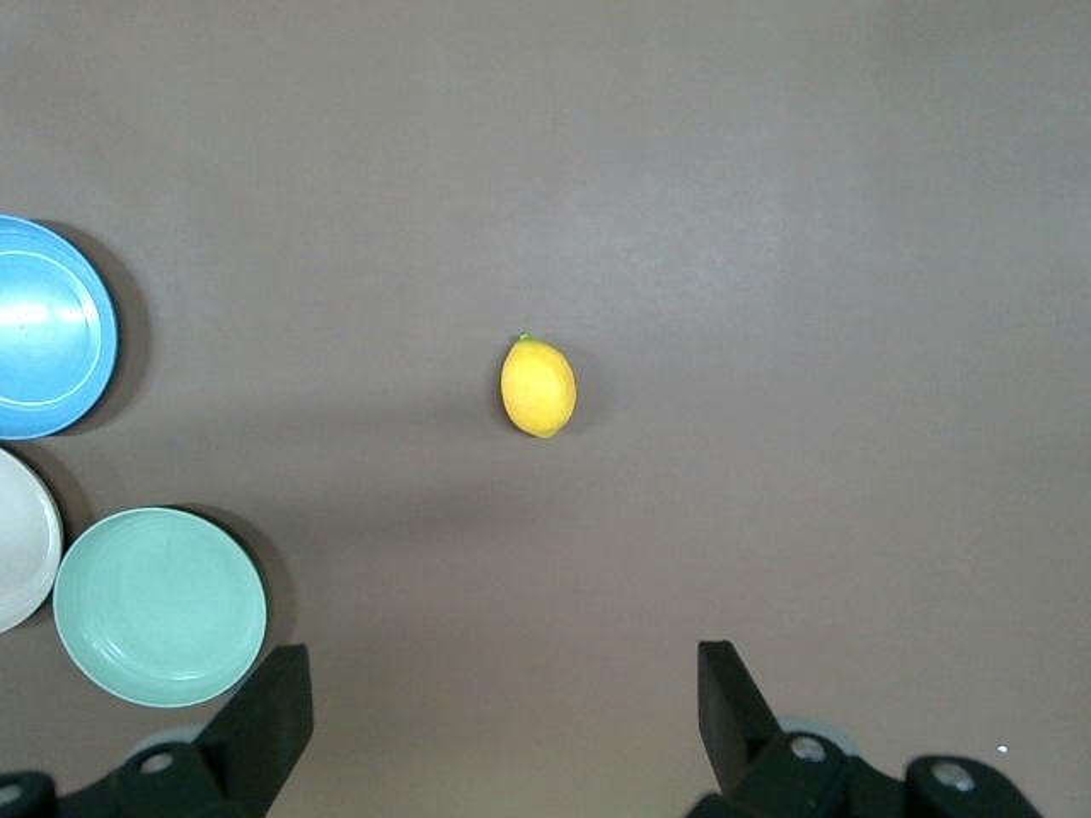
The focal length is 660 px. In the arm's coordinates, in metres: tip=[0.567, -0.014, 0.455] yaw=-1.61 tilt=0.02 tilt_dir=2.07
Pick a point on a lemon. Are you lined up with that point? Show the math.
Lemon: at (536, 375)
Going straight down, the gripper lands at: (540, 421)
Gap right in the image ≈ -0.003 m
Gap up in the image ≈ 0.040 m
Image right, in the arm's axes = (cos(yaw), sin(yaw)) = (cos(-1.61), sin(-1.61)) = (-0.039, -0.999)
Image up, in the arm's axes = (-sin(yaw), cos(yaw)) = (0.999, -0.039)
Move = gap right × image right + gap up × image up = -0.003 × (-0.039, -0.999) + 0.040 × (0.999, -0.039) = (0.040, 0.001) m
Goal = tip + move = (0.567, -0.014) + (0.040, 0.001) = (0.607, -0.013) m
Distance to move = √(0.040² + 0.001²) = 0.040 m
Lined up (within 0.02 m)? 0.040 ≥ 0.02, so no
